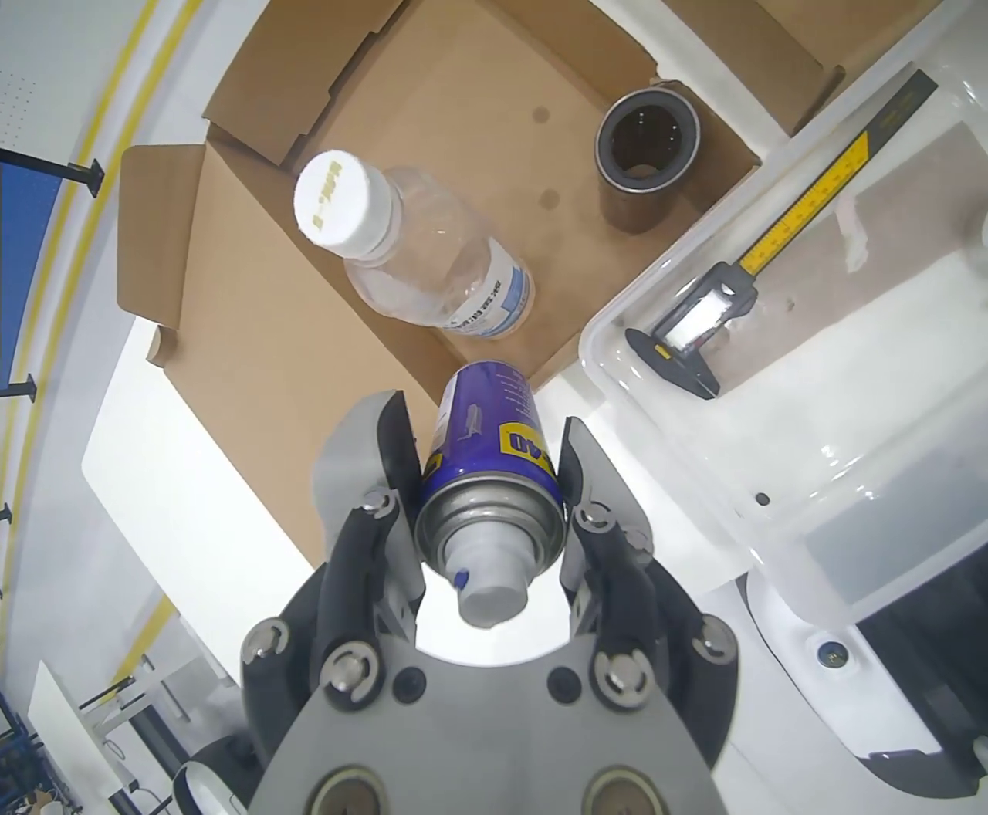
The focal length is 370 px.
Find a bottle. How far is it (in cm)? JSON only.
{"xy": [418, 246], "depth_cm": 14.2}
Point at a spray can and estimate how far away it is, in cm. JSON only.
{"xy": [495, 454], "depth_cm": 10.9}
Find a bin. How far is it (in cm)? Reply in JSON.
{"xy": [610, 323], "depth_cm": 17.7}
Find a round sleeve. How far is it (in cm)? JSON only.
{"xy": [647, 153], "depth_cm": 20.1}
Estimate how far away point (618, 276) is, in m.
0.256
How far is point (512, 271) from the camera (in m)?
0.204
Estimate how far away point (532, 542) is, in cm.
10.3
